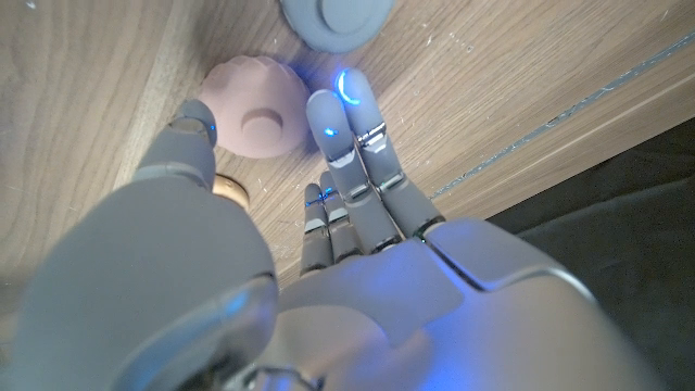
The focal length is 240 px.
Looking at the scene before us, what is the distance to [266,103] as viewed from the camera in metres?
0.151

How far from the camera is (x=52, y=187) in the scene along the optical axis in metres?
0.189

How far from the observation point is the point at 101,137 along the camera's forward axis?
165 mm

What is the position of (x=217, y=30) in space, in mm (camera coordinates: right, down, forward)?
(-67, -84, 131)

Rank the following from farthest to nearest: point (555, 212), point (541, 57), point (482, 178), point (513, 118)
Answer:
1. point (555, 212)
2. point (482, 178)
3. point (513, 118)
4. point (541, 57)

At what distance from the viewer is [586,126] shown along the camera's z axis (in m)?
0.313

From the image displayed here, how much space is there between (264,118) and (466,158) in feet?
0.834

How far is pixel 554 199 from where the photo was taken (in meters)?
0.471

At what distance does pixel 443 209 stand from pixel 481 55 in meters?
0.278

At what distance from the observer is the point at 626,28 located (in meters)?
0.199

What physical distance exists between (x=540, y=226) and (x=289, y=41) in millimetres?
553

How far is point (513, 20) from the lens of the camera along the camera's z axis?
0.551 ft

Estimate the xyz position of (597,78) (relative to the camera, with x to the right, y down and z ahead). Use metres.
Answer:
(0.253, -0.111, 0.241)

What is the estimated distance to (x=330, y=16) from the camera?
0.116 metres

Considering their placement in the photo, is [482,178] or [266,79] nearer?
[266,79]

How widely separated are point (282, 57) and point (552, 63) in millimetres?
227

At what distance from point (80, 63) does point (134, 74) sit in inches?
0.87

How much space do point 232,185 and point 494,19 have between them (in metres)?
0.233

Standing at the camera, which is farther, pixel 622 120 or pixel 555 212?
pixel 555 212

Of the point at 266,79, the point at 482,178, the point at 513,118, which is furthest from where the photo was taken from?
the point at 482,178

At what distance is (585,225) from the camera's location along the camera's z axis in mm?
434

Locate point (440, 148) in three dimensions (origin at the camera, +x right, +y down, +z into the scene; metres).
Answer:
(0.111, -0.055, 0.274)

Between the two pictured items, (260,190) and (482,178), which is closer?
(260,190)
